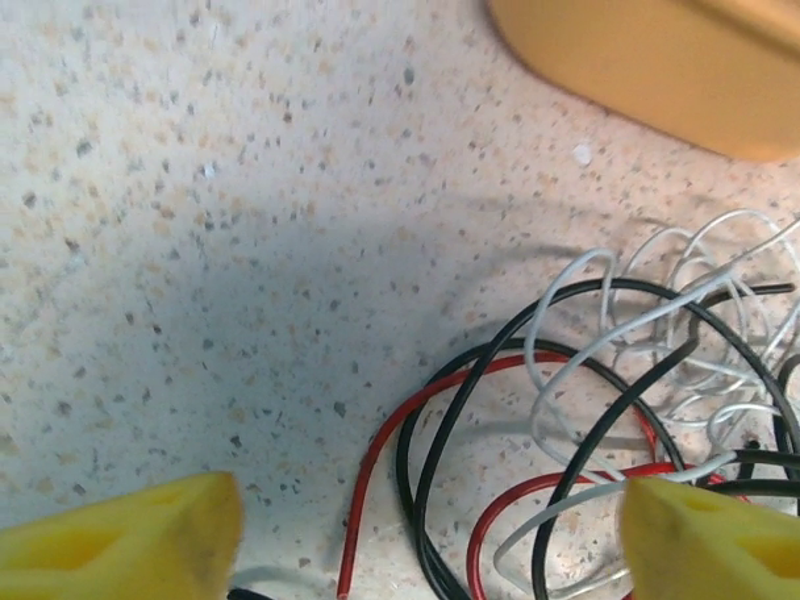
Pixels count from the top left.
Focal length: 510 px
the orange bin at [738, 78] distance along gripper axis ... 3.4 inches
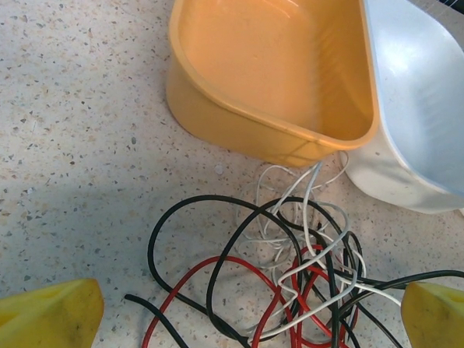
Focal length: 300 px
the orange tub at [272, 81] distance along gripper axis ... 9.2 inches
